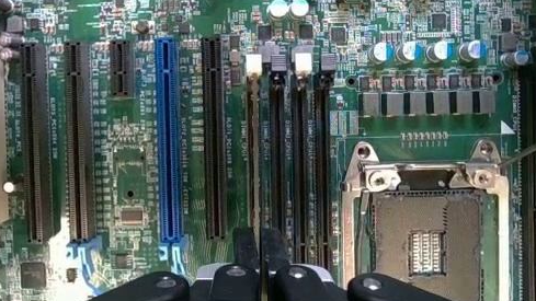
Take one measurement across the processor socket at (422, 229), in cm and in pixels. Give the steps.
Actual span ≈ 7.9 cm
Endpoints: (341, 231), (510, 228)
Apparent span = √((510 − 341)² + (231 − 228)²) = 169 px
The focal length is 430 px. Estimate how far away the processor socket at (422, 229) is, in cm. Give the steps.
Depth = focal length × actual span / apparent span = 430 × 7.9 / 169 = 20.1 cm
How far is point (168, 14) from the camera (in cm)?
20.0
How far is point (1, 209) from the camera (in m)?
0.194
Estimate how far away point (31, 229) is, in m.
0.192
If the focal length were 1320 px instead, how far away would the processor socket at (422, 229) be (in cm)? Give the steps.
Depth = focal length × actual span / apparent span = 1320 × 7.9 / 169 = 61.7 cm
